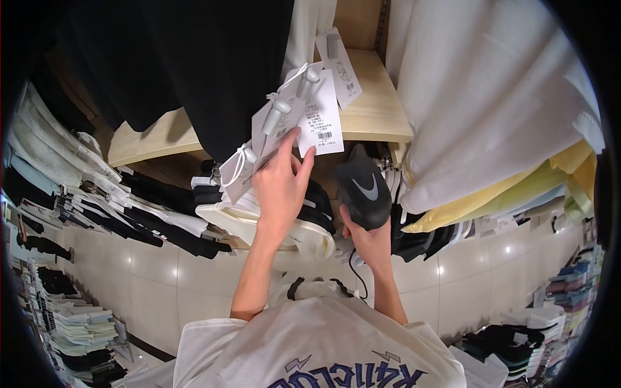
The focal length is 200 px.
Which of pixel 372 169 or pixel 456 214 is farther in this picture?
pixel 372 169

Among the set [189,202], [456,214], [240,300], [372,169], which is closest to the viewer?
[456,214]

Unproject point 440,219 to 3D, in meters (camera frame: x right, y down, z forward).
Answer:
(0.188, 0.028, 0.234)

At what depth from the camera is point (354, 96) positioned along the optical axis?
328mm

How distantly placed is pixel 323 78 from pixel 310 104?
0.048m

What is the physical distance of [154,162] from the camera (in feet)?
3.333

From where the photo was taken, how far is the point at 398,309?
1.116ft

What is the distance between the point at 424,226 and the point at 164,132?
54.0 cm

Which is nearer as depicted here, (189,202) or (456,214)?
(456,214)

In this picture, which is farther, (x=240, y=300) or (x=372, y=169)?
(x=240, y=300)

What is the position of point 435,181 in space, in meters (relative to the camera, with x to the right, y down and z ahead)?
(0.157, -0.023, 0.208)

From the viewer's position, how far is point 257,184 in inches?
11.40

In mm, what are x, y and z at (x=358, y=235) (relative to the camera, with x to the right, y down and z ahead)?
(78, 55, 294)

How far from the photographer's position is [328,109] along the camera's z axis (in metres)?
0.280

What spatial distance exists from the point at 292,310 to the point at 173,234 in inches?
24.66

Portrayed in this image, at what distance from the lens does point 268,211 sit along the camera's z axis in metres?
0.297

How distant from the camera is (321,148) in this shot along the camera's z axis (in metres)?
0.322

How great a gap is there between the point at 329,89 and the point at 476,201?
0.802 ft

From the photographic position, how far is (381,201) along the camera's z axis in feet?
0.869

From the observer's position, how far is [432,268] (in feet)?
4.505

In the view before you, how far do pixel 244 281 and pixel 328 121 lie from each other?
31.8 centimetres

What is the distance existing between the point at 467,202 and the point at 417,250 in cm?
74.9

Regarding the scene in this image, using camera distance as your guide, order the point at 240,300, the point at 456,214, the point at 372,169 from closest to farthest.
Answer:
the point at 456,214
the point at 372,169
the point at 240,300
